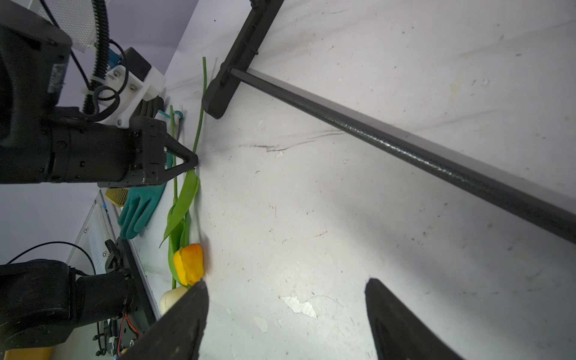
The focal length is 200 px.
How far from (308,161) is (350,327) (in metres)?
0.139

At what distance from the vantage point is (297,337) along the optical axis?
179 millimetres

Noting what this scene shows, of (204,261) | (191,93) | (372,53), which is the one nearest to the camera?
(372,53)

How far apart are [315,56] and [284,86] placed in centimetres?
4.8

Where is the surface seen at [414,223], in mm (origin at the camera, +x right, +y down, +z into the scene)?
(98, 33, 152)

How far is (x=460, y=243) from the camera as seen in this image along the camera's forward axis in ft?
0.445

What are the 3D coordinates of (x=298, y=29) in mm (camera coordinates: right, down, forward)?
(19, -175, 258)

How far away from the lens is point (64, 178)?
175mm

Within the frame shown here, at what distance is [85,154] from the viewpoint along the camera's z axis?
18.0 cm

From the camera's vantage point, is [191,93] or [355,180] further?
[191,93]

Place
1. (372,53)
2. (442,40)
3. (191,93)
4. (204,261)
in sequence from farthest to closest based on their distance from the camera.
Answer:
(191,93) > (204,261) > (372,53) > (442,40)

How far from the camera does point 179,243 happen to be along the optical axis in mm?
278

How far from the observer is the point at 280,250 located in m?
0.207

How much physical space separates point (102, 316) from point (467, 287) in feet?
1.418

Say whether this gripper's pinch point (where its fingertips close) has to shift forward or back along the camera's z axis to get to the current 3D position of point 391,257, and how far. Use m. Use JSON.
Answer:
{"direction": "forward", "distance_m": 0.060}

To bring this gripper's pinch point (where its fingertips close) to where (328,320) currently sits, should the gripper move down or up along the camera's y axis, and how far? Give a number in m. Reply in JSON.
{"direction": "down", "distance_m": 0.063}

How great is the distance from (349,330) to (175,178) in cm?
29.3

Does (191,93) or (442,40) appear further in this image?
(191,93)

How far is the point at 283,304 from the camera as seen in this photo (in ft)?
0.633

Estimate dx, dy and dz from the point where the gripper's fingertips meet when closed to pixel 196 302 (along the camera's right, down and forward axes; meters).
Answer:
(-0.038, -0.001, -0.010)

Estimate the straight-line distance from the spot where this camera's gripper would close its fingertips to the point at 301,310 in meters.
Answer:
0.109

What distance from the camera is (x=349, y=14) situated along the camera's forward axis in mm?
221

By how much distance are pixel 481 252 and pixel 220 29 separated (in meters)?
0.446

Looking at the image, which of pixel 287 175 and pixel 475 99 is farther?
pixel 287 175

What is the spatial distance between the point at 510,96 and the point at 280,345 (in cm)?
25.7

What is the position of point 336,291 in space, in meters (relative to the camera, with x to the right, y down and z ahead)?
(0.044, 0.091, 0.171)

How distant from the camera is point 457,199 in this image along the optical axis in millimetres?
141
